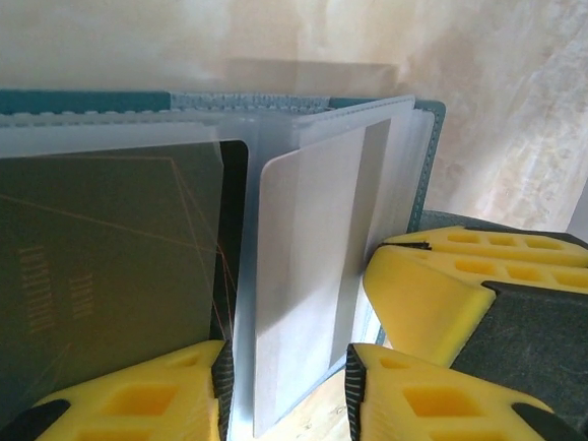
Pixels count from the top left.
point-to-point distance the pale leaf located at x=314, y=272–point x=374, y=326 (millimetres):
65
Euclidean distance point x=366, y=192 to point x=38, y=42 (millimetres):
82
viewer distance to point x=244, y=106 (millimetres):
84
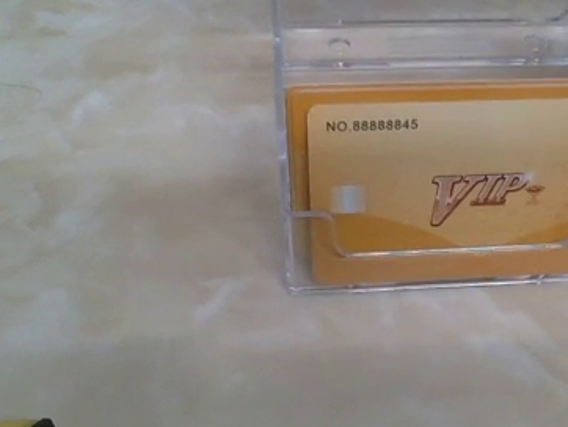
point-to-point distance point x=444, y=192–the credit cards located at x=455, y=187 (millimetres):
3
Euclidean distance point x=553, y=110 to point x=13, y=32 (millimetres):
230
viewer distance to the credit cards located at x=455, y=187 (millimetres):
171
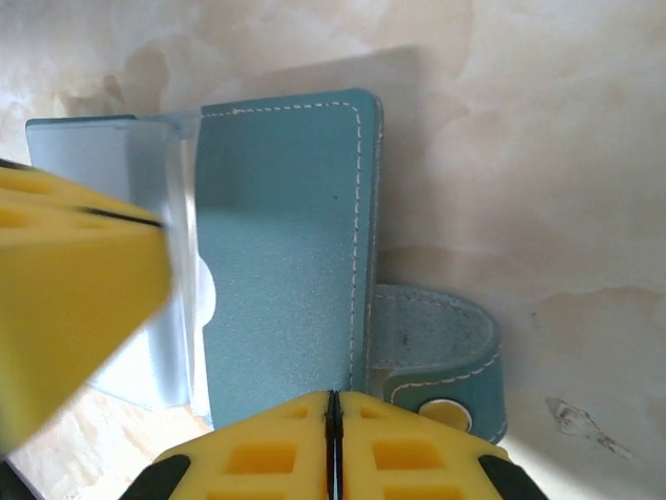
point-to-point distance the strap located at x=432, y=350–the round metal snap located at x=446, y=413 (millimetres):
15
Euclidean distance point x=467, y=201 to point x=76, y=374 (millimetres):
80
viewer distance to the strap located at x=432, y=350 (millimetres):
92
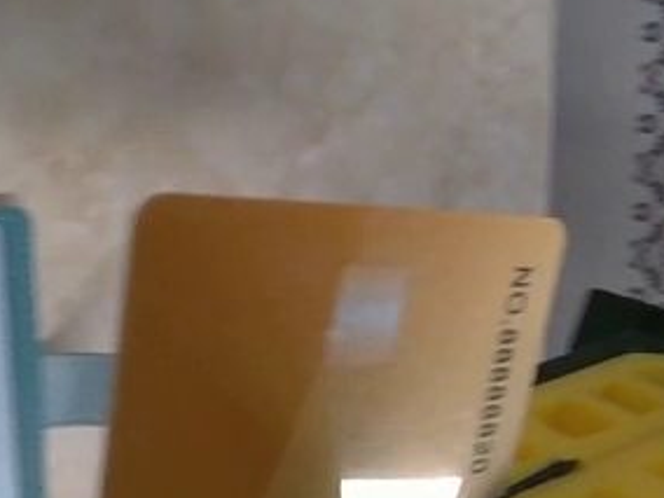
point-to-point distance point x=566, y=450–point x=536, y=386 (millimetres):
20
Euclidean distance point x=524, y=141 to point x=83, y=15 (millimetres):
371
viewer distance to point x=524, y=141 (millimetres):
580
